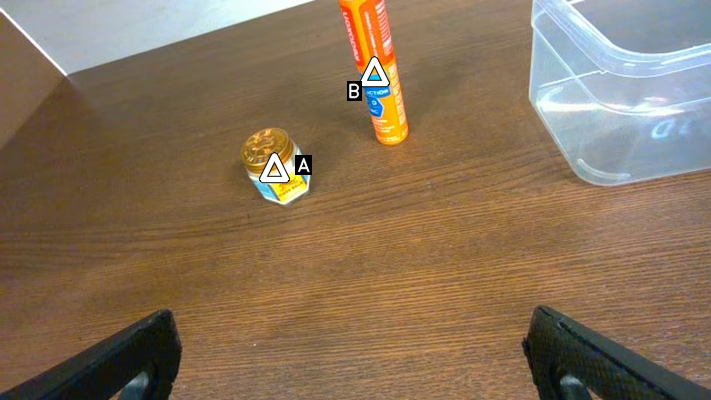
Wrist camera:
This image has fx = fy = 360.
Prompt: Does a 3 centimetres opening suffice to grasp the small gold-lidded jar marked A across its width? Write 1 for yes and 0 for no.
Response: 0

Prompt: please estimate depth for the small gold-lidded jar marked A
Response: about 26.3 centimetres

